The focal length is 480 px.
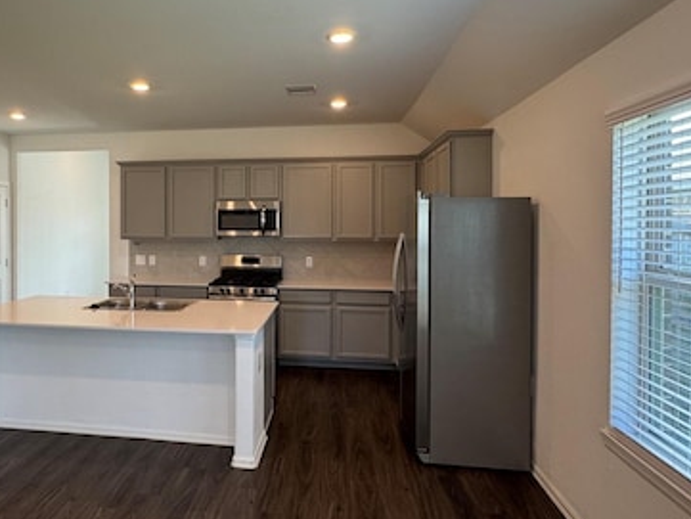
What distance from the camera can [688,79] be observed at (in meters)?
1.96

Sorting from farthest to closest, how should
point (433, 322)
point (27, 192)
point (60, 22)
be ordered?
point (27, 192) → point (433, 322) → point (60, 22)

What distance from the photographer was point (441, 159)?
14.3 ft

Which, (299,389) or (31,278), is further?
(31,278)

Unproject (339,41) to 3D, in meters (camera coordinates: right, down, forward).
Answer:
(-0.06, -1.34, 2.91)

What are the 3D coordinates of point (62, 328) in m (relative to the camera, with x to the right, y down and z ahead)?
(-1.93, 0.47, 2.99)

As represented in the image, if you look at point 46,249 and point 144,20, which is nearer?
point 144,20

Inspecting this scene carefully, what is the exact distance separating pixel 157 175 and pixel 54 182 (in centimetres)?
223

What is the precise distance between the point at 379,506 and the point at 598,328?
4.78 ft

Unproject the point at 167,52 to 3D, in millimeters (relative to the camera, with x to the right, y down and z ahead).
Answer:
(-1172, -1356, 2902)

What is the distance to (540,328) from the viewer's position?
3.24m

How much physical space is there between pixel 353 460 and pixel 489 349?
3.70 ft

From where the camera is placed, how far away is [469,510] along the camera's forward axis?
2.89 metres

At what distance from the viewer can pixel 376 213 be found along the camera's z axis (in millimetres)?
5338

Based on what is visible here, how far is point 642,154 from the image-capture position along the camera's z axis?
230cm

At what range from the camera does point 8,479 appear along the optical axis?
8.57 ft

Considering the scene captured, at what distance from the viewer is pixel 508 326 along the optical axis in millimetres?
3309

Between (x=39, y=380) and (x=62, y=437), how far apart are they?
1.48 feet

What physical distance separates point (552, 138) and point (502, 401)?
1631 millimetres

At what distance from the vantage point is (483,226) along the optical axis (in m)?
3.27

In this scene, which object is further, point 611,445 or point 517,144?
point 517,144

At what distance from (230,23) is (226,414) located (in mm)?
2521

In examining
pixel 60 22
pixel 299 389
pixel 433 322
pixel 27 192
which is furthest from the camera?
pixel 27 192
